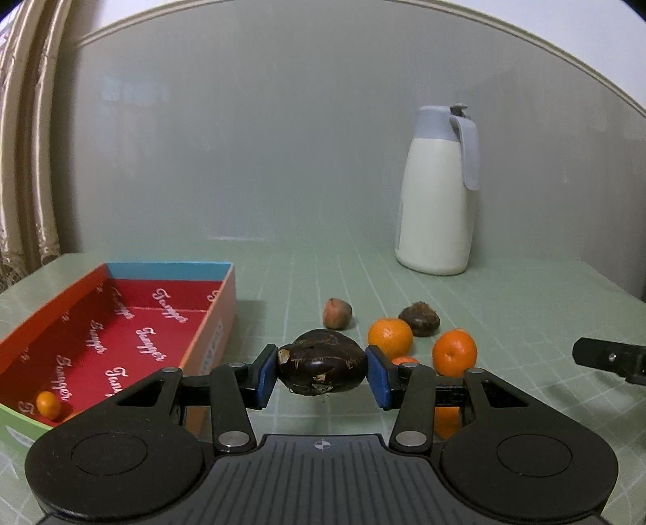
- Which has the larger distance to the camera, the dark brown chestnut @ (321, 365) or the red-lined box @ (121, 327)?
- The red-lined box.
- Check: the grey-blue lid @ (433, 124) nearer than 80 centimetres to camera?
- Yes.
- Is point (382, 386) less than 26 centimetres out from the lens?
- Yes.
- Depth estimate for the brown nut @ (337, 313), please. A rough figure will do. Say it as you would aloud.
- Twenty-nine centimetres.
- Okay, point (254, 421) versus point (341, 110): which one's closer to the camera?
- Point (254, 421).
